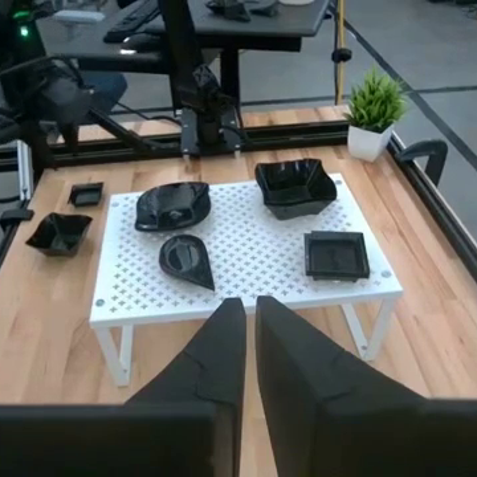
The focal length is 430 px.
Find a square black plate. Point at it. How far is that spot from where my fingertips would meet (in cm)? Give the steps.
Where the fingertips would meet: pixel (253, 314), depth ~ 10.9 cm
Square black plate: pixel (335, 249), depth ~ 45.9 cm
Ahead = object depth - fingertip depth = 45.9 - 10.9 = 35.0 cm
Right of the fingertips ~ 12.2 cm
Down from the fingertips ~ -0.9 cm
Total distance = sqrt(ahead**2 + right**2 + down**2) = sqrt(35.0**2 + 12.2**2 + (-0.9)**2) = 37.1 cm
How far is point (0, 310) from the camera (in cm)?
62.2
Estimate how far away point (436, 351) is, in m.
0.53
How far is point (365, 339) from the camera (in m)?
0.55
